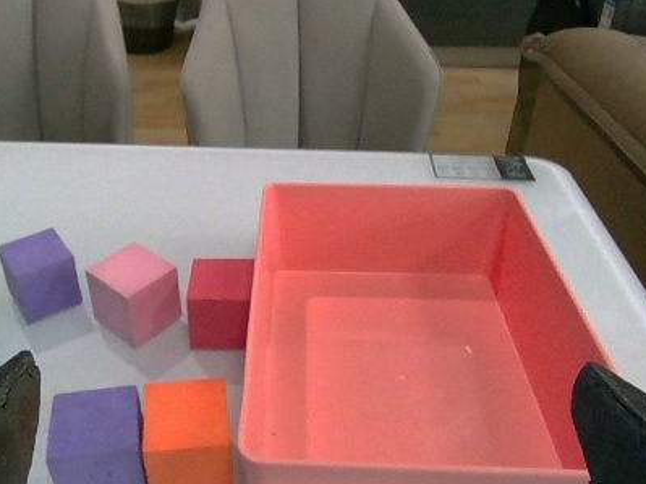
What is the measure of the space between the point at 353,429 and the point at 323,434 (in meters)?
0.025

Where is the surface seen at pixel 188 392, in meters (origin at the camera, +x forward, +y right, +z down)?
(0.447, -0.095, 0.106)

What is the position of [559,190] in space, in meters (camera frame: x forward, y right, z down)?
(0.860, 0.300, -0.067)

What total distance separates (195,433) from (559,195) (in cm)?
60.2

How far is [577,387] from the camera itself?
10.5cm

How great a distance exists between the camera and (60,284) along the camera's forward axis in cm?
58.8

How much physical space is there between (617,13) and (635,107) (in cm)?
57.0

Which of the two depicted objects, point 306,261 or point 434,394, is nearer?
point 434,394

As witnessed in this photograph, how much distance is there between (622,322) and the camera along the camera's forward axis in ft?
2.124

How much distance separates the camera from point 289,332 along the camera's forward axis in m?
0.595

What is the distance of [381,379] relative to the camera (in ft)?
1.817

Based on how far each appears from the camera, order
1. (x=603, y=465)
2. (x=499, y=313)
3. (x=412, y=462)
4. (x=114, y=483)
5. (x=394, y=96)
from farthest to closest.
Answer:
(x=394, y=96), (x=499, y=313), (x=412, y=462), (x=114, y=483), (x=603, y=465)

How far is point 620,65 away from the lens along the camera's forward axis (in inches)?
54.92

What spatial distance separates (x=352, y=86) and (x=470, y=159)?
399mm

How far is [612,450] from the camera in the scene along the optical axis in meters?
0.095

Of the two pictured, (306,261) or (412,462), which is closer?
(412,462)

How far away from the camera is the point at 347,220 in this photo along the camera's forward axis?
641 millimetres

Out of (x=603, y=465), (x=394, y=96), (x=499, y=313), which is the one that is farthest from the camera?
(x=394, y=96)

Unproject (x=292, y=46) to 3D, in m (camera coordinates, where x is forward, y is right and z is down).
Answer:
(1.222, -0.060, -0.373)

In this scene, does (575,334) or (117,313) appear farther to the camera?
(117,313)

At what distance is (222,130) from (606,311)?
74.7 cm

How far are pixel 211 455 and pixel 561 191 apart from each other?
2.003 feet

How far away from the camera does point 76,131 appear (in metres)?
1.232
